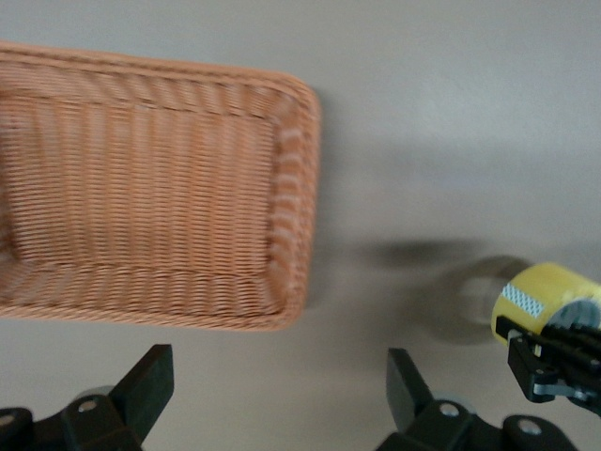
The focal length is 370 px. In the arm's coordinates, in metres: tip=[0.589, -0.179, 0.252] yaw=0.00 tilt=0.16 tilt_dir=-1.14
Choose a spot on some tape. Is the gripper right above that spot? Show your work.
Tape: at (546, 292)
Spot straight below the gripper: (279, 239)
Error right in the image ≈ 0.260 m
Error up in the image ≈ -0.049 m
Image right, in the arm's axes = (cos(yaw), sin(yaw)) = (cos(0.00), sin(0.00)) = (1.000, 0.000)
Image up, in the arm's axes = (-sin(yaw), cos(yaw)) = (0.000, 1.000)
Move = error right × image right + error up × image up = 0.260 × (1.000, 0.000) + (-0.049) × (0.000, 1.000) = (0.260, -0.049) m
Goal = tip + move = (0.589, -0.179) + (0.260, -0.049) = (0.849, -0.228) m
Length of the move = √(0.260² + (-0.049)²) = 0.265 m
Lined up (within 0.02 m)? 0.265 ≥ 0.02, so no
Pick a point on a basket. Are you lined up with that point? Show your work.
Basket: at (141, 188)
Spot straight below the gripper: (279, 239)
Error right in the image ≈ -0.141 m
Error up in the image ≈ 0.056 m
Image right, in the arm's axes = (cos(yaw), sin(yaw)) = (cos(0.00), sin(0.00)) = (1.000, 0.000)
Image up, in the arm's axes = (-sin(yaw), cos(yaw)) = (0.000, 1.000)
Move = error right × image right + error up × image up = -0.141 × (1.000, 0.000) + 0.056 × (0.000, 1.000) = (-0.141, 0.056) m
Goal = tip + move = (0.589, -0.179) + (-0.141, 0.056) = (0.448, -0.123) m
Length of the move = √((-0.141)² + 0.056²) = 0.152 m
Lined up (within 0.02 m)? 0.152 ≥ 0.02, so no
